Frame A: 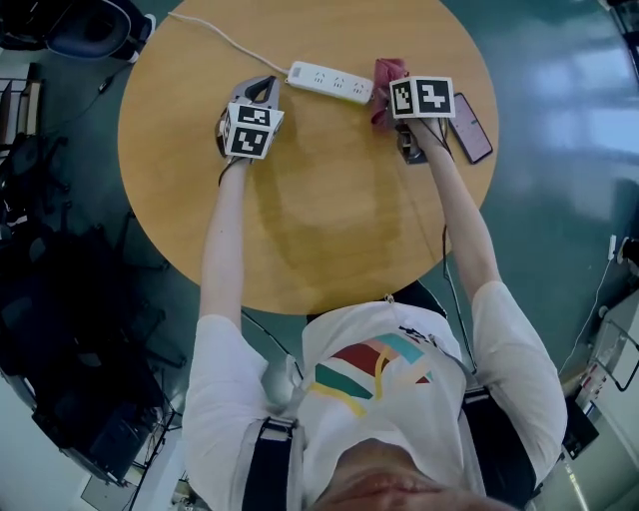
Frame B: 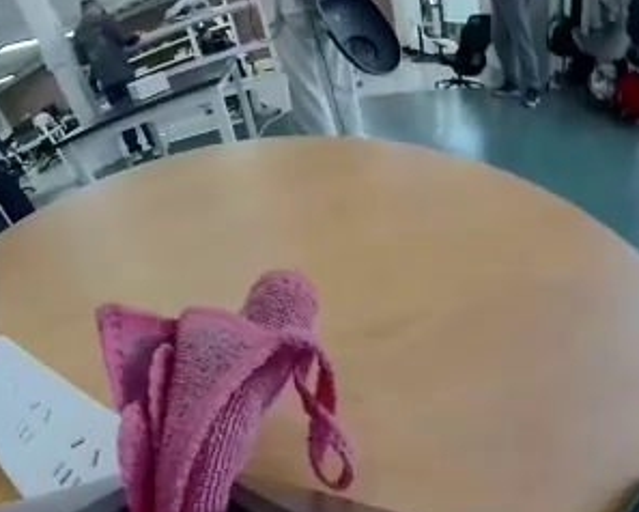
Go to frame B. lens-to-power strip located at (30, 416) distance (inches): 5
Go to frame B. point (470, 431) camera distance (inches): 5
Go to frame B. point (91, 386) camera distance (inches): 6
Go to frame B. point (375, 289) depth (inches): 8
